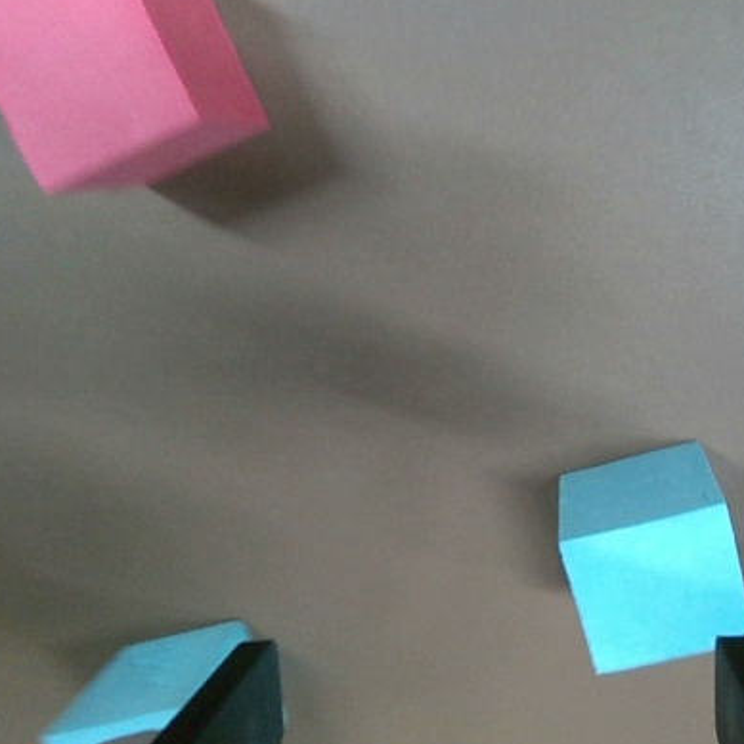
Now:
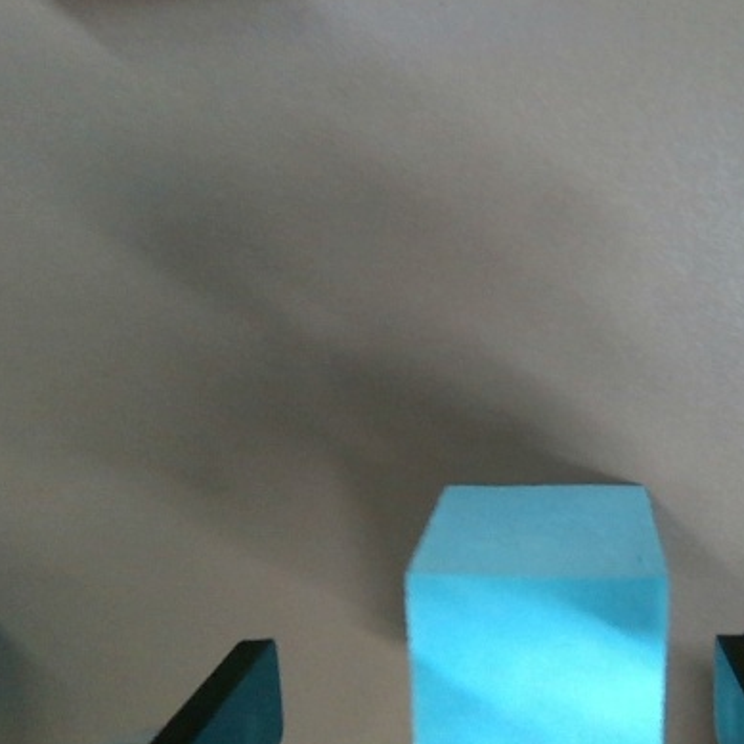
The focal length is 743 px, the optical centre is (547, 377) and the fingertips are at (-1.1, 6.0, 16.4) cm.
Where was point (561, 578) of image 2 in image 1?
[656, 521]
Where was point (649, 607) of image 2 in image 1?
[718, 526]
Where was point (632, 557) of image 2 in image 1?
[699, 495]
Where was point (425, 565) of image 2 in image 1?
[566, 534]
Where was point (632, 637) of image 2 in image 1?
[712, 549]
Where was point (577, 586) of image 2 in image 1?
[668, 524]
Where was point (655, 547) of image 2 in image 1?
[714, 484]
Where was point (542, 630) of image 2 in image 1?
[654, 557]
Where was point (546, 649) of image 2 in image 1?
[659, 568]
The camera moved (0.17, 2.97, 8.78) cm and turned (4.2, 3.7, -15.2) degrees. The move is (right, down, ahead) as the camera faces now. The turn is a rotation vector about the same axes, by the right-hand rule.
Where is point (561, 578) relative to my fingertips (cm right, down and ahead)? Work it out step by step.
In image 1: (656, 521)
Lens distortion: small
Without the rotation = (656, 521) rotated by (-4.2, -3.7, 15.2) degrees = (560, 595)
Disparity in y = 595 − 578 = 17 px
Pixels from centre = 595 − 377 = 218 px
Depth = (focal length × move down − pixels from centre × move ahead) ÷ disparity = (743 × 2.97 − 218 × 8.78) ÷ 17 = (2206.71 − 1914.04) ÷ 17 = 292.67 ÷ 17 = 17.2 cm
Right of the camera = (x − centre x) × depth ÷ focal length = (561 − 547) × 17.2 ÷ 743 = 0.3 cm
Down from the camera = (y − centre y) × depth ÷ focal length = (578 − 377) × 17.2 ÷ 743 = 4.7 cm
From the fingertips = (right, down, depth) − fingertips = (0.3, 4.7, 17.2) − (-1.1, 6.0, 16.4) = (1.4, -1.3, 0.8) cm
Is that point where the fingertips would close? maybe
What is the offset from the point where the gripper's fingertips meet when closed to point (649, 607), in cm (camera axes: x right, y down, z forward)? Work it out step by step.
In image 1: (718, 526)
Lens distortion: small
Without the rotation = (718, 526) rotated by (-4.2, -3.7, 15.2) degrees = (619, 615)
Disparity in x = 619 − 649 = -30 px
Pixels from centre = 619 − 547 = 72 px
Depth = (focal length × move right − pixels from centre × move ahead) ÷ disparity = (743 × 0.17 − 72 × 8.78) ÷ (-30) = (126.31 − 632.16) ÷ (-30) = -505.85 ÷ (-30) = 16.9 cm
Right of the camera = (x − centre x) × depth ÷ focal length = (649 − 547) × 16.9 ÷ 743 = 2.3 cm
Down from the camera = (y − centre y) × depth ÷ focal length = (607 − 377) × 16.9 ÷ 743 = 5.2 cm
From the fingertips = (right, down, depth) − fingertips = (2.3, 5.2, 16.9) − (-1.1, 6.0, 16.4) = (3.4, -0.8, 0.5) cm
Is that point where the fingertips would close? maybe
